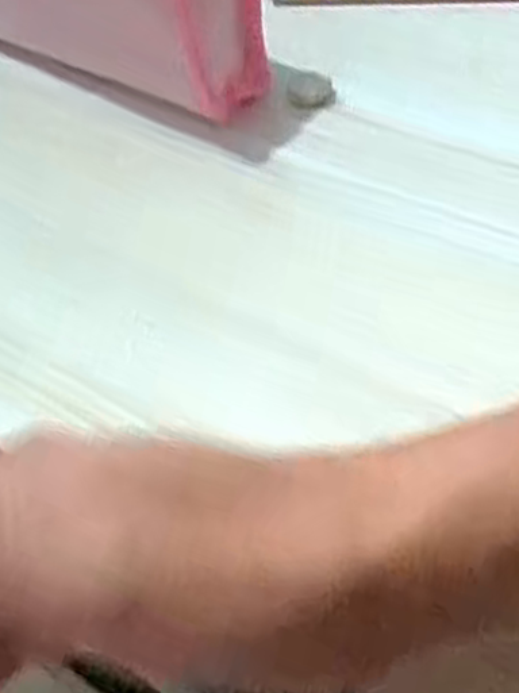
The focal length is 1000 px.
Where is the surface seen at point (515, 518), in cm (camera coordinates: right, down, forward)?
(4.9, 3.3, 19.5)

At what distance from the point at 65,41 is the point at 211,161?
0.356ft

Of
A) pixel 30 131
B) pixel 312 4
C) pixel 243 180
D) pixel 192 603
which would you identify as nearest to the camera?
pixel 192 603

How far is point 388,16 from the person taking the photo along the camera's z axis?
47.3 cm

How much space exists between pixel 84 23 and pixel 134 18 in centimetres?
3.8

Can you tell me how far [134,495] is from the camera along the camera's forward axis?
0.592ft

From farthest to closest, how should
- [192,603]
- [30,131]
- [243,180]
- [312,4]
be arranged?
[312,4] → [30,131] → [243,180] → [192,603]

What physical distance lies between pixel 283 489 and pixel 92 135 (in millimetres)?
274

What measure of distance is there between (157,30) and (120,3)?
0.86 inches

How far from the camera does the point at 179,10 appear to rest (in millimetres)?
376

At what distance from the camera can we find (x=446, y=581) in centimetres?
19.3

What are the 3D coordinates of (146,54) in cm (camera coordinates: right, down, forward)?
(-4.8, -12.3, 41.8)

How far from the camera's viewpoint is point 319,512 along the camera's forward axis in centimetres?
18.9

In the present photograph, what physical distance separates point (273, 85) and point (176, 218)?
0.271ft

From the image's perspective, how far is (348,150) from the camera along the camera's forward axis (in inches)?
15.46

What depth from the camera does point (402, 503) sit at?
0.635ft

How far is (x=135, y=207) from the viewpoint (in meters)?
0.391

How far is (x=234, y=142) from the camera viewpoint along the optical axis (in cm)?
41.2

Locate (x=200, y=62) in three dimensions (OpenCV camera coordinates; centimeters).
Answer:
(-2.3, -11.2, 39.0)

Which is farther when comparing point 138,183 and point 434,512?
point 138,183

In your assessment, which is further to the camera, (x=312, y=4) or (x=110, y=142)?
(x=312, y=4)

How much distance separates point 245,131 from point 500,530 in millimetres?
261

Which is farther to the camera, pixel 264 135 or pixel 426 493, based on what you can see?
pixel 264 135
